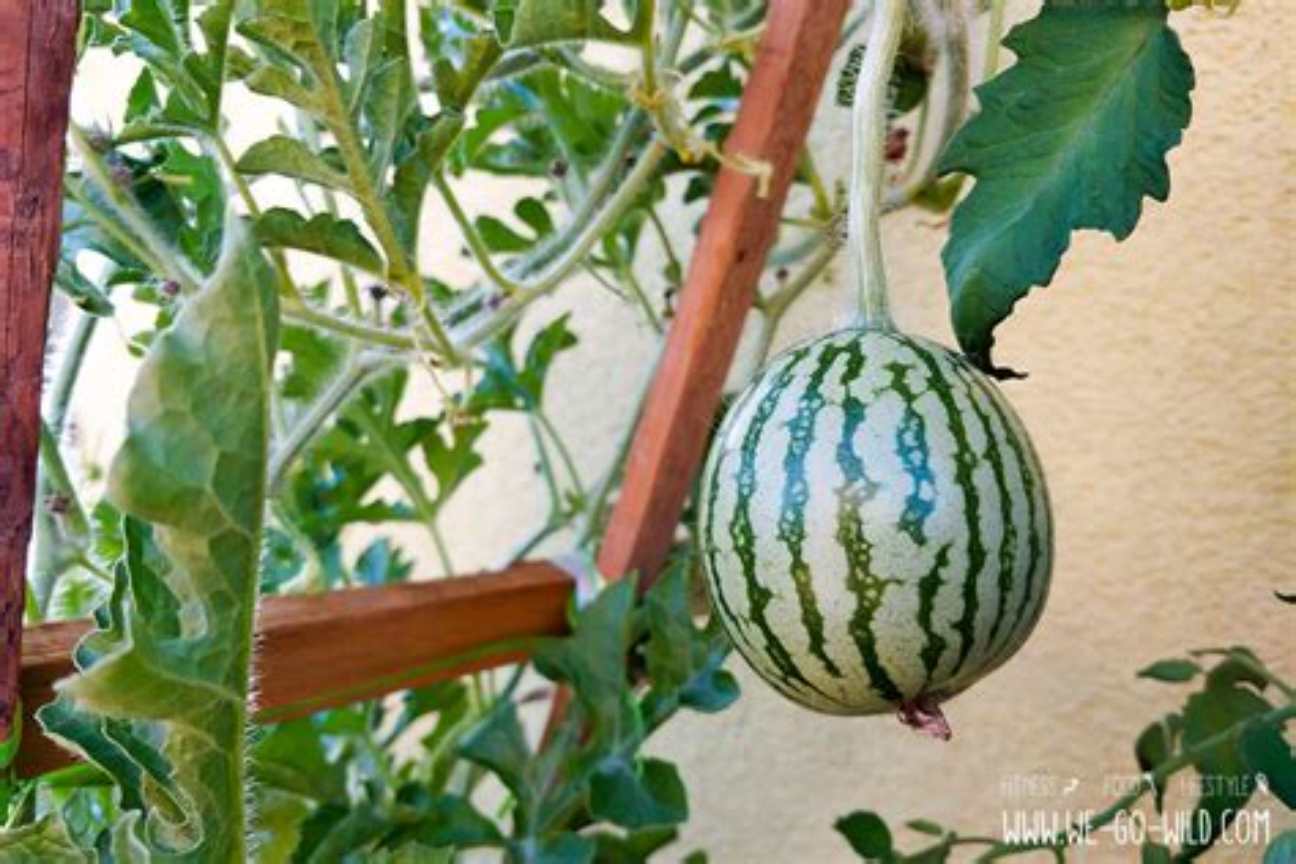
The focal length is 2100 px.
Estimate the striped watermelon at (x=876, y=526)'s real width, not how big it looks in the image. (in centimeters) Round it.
approx. 9 centimeters
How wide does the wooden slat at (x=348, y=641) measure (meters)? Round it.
approx. 0.03 meters
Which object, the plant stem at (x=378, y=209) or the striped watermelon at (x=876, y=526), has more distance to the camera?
the plant stem
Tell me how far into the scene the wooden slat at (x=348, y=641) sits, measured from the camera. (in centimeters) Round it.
approx. 61 centimeters
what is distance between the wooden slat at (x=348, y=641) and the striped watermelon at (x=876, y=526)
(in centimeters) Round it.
approx. 21 centimeters
